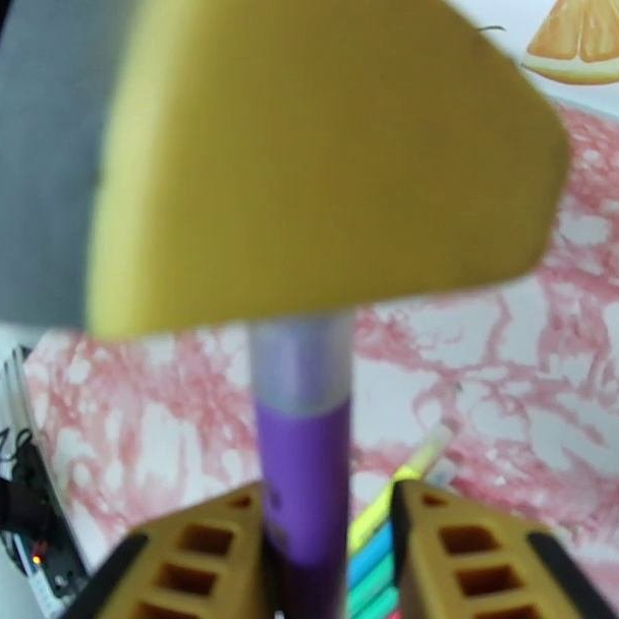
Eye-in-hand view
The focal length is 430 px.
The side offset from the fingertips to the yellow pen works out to 0.053 meters to the right.
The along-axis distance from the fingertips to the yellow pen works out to 0.123 meters.
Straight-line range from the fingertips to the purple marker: 0.044 meters.
